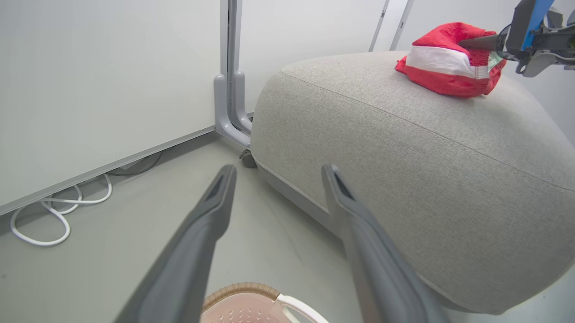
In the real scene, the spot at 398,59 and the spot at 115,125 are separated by 686 millimetres, point to point.
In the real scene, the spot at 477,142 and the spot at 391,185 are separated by 121 millimetres, point to point.
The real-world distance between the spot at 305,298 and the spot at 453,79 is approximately 464 millimetres.
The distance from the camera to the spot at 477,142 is 277 millimetres.
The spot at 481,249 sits 274 millimetres from the camera.
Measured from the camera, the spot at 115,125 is 487 millimetres away.
